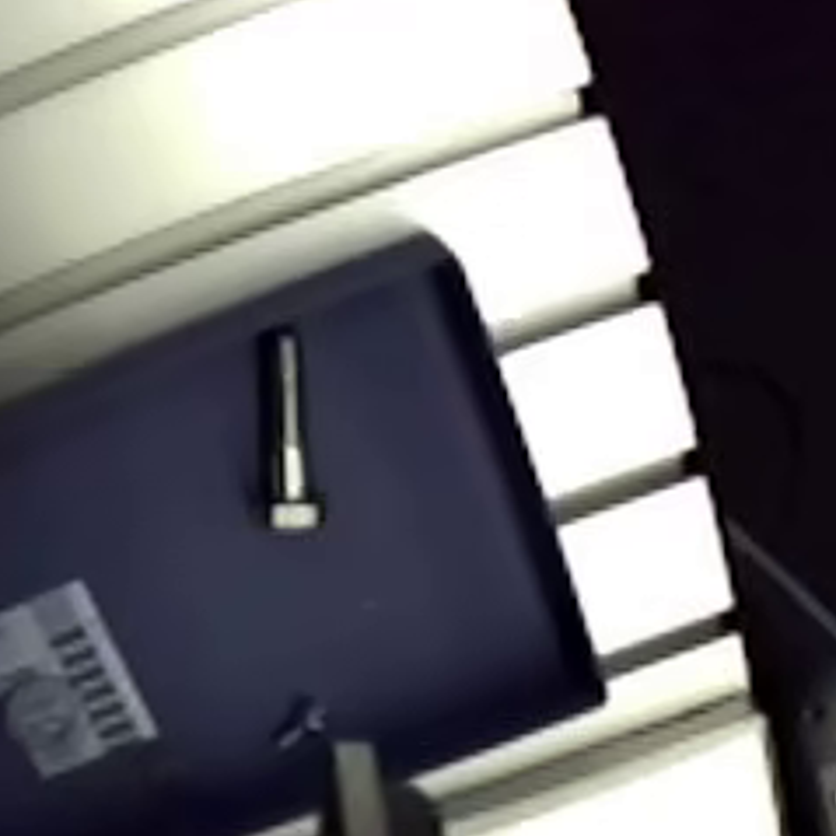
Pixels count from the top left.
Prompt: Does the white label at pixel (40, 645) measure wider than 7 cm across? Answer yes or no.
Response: no

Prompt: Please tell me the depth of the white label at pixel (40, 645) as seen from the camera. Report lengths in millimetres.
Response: ~353 mm

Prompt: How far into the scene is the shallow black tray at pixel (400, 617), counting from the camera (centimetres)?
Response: ~35.1 cm

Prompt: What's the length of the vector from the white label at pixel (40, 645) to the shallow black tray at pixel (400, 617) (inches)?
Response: ~3.7 in

